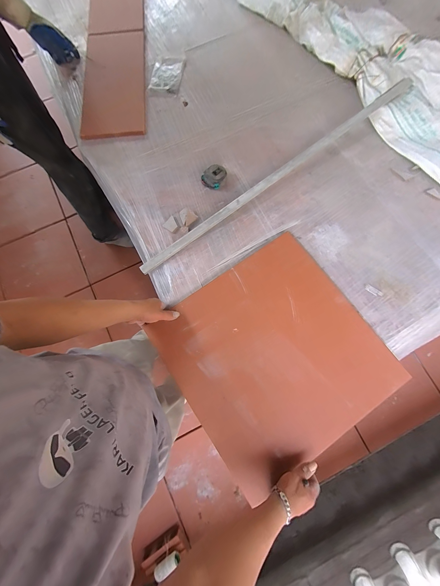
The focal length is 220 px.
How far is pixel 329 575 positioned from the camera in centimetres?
96.4

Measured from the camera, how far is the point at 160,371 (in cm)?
109.1

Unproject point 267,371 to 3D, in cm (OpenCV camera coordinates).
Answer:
(12.2, 20.3, 57.9)

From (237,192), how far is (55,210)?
140.9cm

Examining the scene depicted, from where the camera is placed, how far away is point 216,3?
87.2 cm

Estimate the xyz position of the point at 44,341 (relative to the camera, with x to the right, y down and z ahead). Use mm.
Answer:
(-310, 86, 397)

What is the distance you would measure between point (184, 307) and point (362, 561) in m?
1.38

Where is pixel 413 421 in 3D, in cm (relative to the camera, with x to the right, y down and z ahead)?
(104.2, 69.1, 120.5)

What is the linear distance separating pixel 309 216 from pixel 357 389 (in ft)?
1.61

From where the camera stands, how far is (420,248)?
65.9 centimetres

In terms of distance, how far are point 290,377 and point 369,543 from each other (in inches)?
44.79

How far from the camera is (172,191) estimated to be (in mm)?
715

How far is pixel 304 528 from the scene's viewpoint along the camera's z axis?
109.9 cm

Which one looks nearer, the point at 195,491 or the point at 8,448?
the point at 8,448

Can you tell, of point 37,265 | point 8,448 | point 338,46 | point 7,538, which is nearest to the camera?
point 7,538

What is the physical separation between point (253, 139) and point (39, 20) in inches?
34.34

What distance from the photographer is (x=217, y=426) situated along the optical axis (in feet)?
1.78

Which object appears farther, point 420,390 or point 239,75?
point 420,390

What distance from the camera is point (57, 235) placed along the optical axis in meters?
1.48

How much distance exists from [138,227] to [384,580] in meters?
1.64

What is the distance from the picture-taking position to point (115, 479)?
0.785 ft

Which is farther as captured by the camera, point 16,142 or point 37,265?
point 37,265

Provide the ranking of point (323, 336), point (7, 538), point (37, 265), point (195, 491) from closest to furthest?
point (7, 538) → point (323, 336) → point (195, 491) → point (37, 265)
